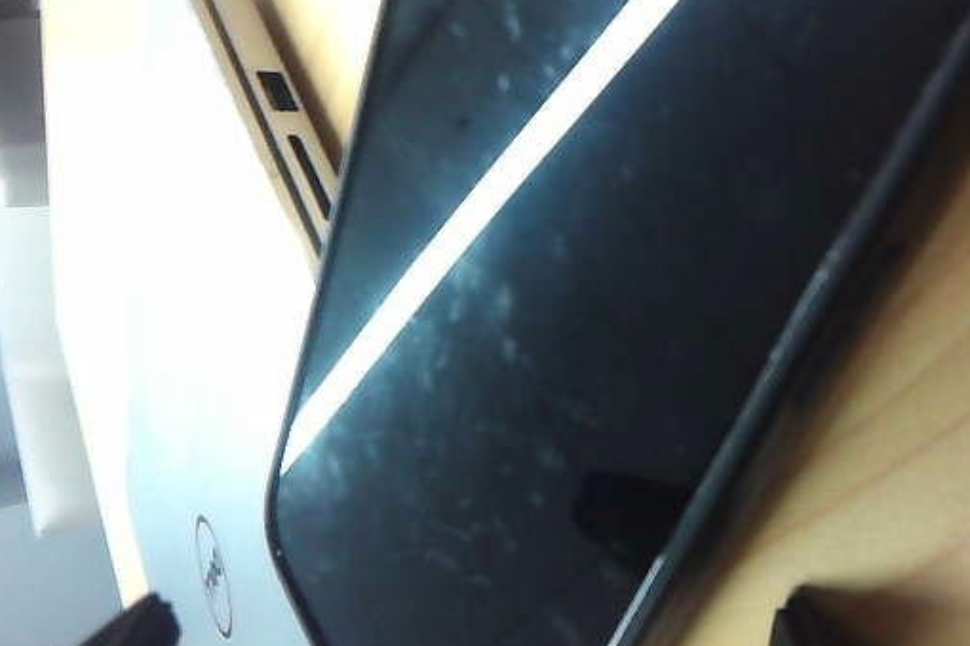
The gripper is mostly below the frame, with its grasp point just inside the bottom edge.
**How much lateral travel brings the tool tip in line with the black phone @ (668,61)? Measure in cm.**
right by 1.9 centimeters

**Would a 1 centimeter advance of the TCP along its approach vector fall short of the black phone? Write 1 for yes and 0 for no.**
1

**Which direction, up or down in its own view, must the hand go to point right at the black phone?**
up

